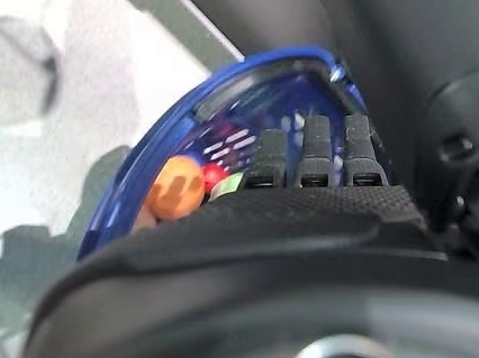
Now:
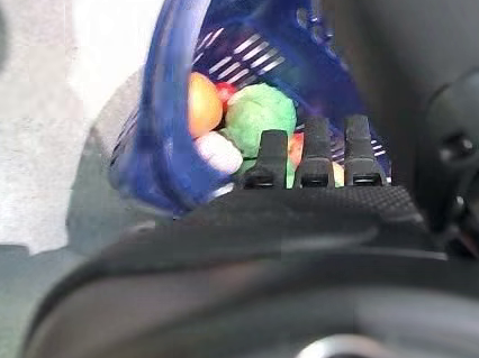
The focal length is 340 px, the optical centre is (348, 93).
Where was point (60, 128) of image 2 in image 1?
[60, 198]
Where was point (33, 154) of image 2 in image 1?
[32, 221]
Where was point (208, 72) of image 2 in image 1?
[202, 154]
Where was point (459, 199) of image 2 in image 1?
on the gripper
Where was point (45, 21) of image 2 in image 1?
[68, 99]
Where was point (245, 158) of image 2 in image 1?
hidden
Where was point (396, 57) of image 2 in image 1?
on the gripper
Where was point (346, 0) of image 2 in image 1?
on the gripper
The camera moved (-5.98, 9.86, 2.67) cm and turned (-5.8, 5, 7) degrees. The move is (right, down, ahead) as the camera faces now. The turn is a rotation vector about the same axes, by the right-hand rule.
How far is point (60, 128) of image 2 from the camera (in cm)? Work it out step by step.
Same point in image 1: (60, 198)
Lens distortion: small
Corrected for the turn = (60, 198) rotated by (5.8, -5, -7) degrees = (30, 206)
Disparity in y = 206 - 128 = 78 px
Pixels from centre = 206 - 93 = 113 px
Depth = (focal length * move down - pixels from centre * move ahead) / disparity = (340 * 9.86 - 113 * 2.67) / 78 = (3352.4 - 301.71) / 78 = 3050.69 / 78 = 39.1 cm
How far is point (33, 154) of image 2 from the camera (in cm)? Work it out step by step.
Same point in image 1: (32, 221)
Lens distortion: small
Corrected for the turn = (32, 221) rotated by (5.8, -5, -7) degrees = (4, 233)
Disparity in y = 233 - 154 = 79 px
Pixels from centre = 233 - 93 = 140 px
Depth = (focal length * move down - pixels from centre * move ahead) / disparity = (340 * 9.86 - 140 * 2.67) / 79 = (3352.4 - 373.8) / 79 = 2978.6 / 79 = 37.7 cm
